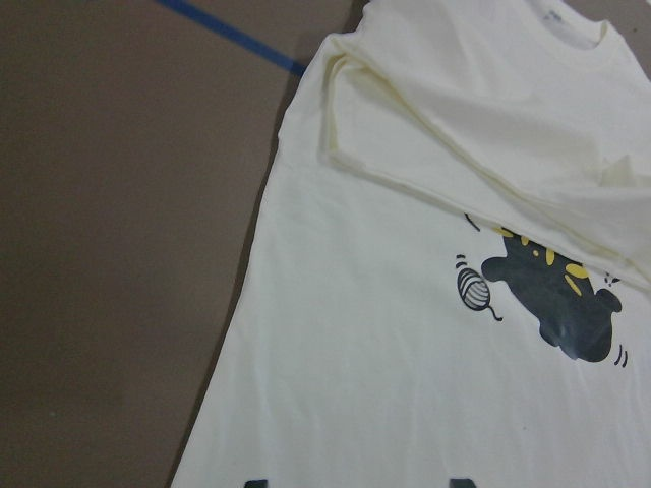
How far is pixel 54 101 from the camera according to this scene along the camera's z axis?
0.22 meters

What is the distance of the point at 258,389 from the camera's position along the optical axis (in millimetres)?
234

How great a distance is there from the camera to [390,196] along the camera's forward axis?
0.31 metres

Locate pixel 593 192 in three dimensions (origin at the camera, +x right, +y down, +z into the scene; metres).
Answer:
(0.219, -0.044, 0.387)

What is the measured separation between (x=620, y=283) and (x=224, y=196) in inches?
14.18

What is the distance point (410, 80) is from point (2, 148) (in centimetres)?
25.4

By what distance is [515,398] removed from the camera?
31.9 centimetres

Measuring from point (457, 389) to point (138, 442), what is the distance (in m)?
0.19

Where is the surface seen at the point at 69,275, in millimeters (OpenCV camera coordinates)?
(-112, 12, 207)

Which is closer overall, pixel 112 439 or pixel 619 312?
pixel 112 439

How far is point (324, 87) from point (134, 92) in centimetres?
11.7

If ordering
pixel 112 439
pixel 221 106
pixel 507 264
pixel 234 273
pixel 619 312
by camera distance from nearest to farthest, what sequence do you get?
pixel 112 439 < pixel 234 273 < pixel 221 106 < pixel 507 264 < pixel 619 312

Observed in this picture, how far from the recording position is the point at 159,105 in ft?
0.81

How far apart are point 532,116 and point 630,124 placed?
17.0 centimetres

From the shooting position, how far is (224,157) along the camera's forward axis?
0.846ft

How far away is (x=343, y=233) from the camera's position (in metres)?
0.28

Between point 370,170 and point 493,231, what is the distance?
11.4 centimetres

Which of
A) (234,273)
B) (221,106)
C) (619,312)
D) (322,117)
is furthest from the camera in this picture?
(619,312)

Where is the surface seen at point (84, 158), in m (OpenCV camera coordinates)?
(-0.113, -0.042, 0.222)

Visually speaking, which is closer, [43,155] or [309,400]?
[43,155]

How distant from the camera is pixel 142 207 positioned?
23.0cm

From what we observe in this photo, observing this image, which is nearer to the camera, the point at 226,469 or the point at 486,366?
the point at 226,469

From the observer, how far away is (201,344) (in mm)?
227
